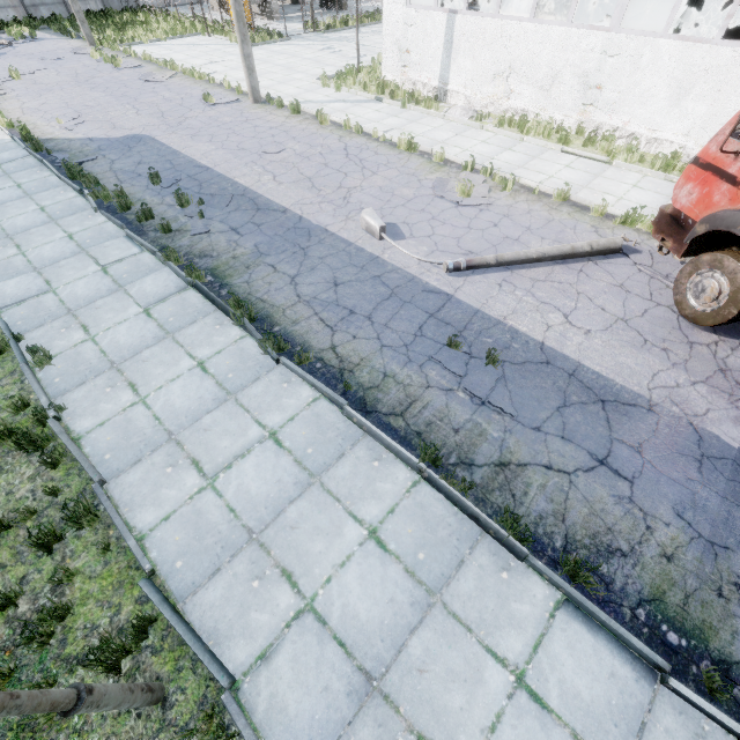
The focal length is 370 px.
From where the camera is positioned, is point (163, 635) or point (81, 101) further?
point (81, 101)

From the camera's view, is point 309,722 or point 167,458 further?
point 167,458

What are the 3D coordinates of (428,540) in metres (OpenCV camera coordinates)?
(0.71, 2.06, 4.47)

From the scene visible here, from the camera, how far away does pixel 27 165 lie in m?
11.6

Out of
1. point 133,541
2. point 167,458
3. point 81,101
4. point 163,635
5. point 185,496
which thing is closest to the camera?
point 163,635

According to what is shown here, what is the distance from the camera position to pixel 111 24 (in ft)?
85.4

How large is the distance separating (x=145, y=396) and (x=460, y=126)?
555 inches

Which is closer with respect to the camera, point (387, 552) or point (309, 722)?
point (309, 722)

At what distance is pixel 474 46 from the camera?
45.2 ft

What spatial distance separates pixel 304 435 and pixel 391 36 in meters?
18.3

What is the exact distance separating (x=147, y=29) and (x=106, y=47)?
486 cm

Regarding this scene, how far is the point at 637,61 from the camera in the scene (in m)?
11.1

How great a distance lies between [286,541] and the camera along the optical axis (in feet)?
14.7

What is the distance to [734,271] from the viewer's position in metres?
5.98

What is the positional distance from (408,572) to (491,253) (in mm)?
6863

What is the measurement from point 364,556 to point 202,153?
43.7ft

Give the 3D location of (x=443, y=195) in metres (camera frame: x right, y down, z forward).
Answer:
(1.99, -4.71, 10.02)

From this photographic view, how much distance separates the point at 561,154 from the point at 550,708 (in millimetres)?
14030

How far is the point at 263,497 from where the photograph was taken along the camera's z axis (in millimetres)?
4812

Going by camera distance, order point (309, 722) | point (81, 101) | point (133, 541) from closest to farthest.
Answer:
point (309, 722) < point (133, 541) < point (81, 101)

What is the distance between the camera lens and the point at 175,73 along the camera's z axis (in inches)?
734

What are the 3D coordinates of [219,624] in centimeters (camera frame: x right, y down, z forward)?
(-161, 271, 394)

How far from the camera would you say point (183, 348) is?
21.4ft
